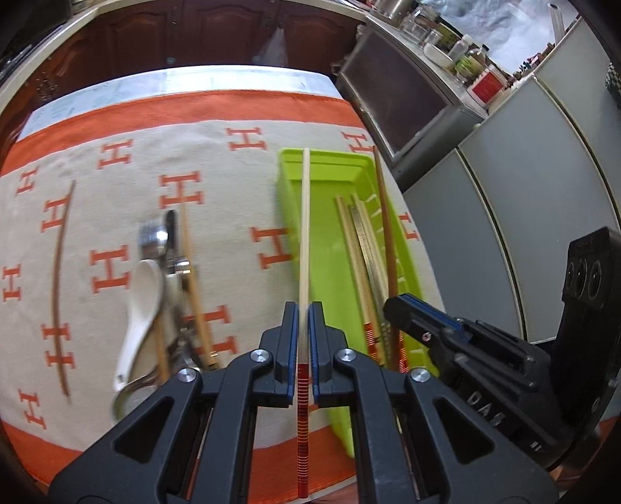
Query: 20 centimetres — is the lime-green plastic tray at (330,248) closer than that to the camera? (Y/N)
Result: N
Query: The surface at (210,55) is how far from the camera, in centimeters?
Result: 68.5 centimetres
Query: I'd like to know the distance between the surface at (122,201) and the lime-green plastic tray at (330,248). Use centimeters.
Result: 23.5 centimetres
